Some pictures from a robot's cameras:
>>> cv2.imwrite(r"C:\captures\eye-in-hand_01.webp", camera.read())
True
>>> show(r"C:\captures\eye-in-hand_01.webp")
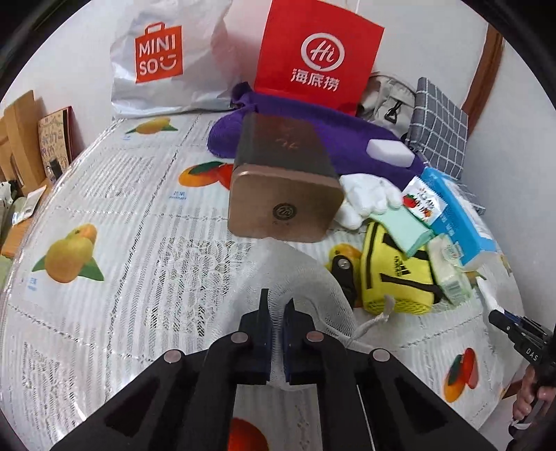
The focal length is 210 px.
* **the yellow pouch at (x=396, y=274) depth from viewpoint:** 16.2 cm.
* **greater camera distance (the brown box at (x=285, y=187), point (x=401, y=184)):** Point (x=401, y=184).
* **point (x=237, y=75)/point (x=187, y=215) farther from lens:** Point (x=237, y=75).
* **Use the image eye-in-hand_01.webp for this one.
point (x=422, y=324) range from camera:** 15.2 cm.
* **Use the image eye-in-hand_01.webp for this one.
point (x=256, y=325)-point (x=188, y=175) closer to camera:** Point (x=256, y=325).
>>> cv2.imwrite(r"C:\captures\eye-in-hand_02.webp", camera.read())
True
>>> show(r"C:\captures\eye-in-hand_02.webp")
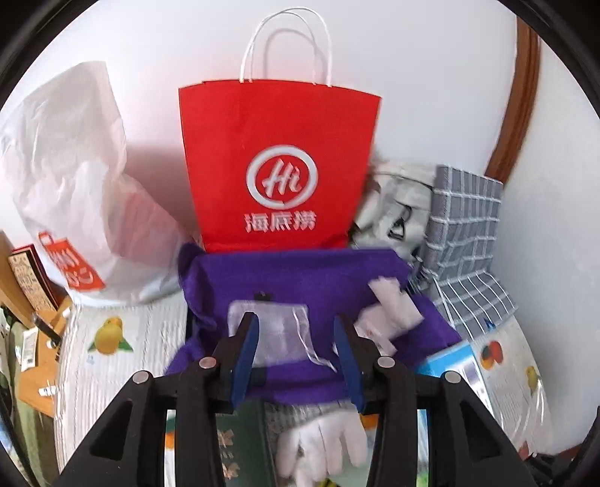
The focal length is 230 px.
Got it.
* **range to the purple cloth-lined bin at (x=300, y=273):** 35.9 cm.
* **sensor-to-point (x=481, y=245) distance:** 37.2 cm.
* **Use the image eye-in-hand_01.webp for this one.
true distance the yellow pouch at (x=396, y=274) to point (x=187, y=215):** 19.0 cm.
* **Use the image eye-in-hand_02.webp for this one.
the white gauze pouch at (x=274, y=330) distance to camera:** 28.8 cm.
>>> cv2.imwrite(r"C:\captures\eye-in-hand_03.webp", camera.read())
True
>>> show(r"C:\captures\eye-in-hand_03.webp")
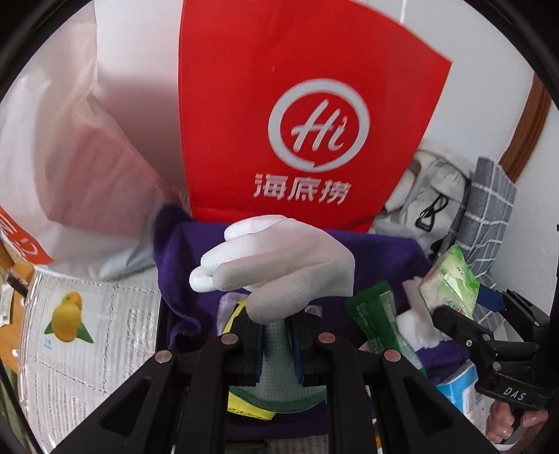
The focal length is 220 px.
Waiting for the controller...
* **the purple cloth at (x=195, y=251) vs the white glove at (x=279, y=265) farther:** The purple cloth.
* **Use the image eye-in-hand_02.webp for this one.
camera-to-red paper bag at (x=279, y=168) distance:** 25.5 cm.
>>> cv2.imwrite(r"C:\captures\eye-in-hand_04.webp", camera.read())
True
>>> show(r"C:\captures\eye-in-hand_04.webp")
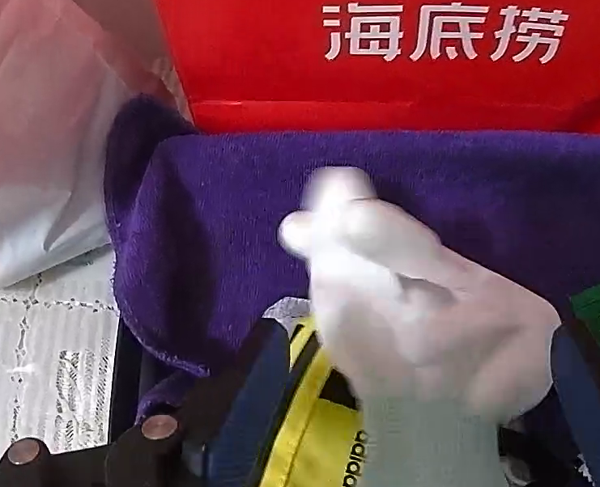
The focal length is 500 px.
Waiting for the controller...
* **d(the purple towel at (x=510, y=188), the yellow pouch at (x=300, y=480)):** 16.3 cm.
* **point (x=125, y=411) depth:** 16.9 cm.
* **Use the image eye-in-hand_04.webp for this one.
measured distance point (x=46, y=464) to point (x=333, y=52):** 16.9 cm.
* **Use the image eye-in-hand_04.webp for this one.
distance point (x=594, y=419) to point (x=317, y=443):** 10.1 cm.
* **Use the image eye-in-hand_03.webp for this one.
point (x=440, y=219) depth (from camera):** 25.3 cm.
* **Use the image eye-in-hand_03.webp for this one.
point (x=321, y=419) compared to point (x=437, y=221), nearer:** Point (x=321, y=419).
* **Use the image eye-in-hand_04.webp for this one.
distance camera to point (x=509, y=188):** 22.2 cm.
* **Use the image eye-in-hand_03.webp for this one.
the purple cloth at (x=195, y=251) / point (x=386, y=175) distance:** 22.1 cm.
